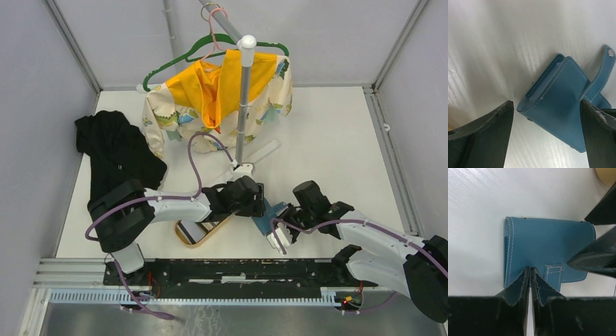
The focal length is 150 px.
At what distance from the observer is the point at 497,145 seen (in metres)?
0.10

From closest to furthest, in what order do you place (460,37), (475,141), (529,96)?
(475,141) < (460,37) < (529,96)

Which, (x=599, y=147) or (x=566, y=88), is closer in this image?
(x=599, y=147)

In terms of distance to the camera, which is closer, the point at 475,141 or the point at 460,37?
the point at 475,141

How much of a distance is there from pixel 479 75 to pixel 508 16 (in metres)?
0.06

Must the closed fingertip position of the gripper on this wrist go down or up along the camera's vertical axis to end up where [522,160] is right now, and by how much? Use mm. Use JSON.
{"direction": "down", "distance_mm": 70}

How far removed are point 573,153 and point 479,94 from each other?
0.14m

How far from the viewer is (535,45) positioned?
154mm

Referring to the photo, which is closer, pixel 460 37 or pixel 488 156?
pixel 488 156

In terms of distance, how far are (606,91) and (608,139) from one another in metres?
0.13

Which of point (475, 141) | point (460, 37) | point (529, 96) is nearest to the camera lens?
point (475, 141)

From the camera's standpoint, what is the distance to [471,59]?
14.1cm

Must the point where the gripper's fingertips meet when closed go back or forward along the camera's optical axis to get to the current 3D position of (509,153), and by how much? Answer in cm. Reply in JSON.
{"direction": "forward", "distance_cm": 2.3}

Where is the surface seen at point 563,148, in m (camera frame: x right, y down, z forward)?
(0.040, 0.084, 0.192)

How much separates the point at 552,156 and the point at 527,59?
0.13 meters

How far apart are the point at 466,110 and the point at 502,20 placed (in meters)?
0.09

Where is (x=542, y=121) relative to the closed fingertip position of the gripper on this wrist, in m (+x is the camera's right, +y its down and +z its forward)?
(-0.004, 0.018, 0.002)

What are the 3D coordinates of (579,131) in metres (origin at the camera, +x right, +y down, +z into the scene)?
(0.054, 0.054, 0.166)

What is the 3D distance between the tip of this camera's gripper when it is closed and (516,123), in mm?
42

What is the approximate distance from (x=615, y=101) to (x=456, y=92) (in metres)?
0.20

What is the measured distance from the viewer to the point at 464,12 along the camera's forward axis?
0.13 metres

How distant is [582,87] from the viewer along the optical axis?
0.514 ft

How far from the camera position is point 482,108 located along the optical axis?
0.15 m

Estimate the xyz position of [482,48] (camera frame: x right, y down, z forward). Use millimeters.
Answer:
(-44, -32, 142)

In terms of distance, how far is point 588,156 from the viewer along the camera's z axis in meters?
0.11

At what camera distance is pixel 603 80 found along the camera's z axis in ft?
0.53

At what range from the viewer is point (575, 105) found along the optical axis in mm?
157
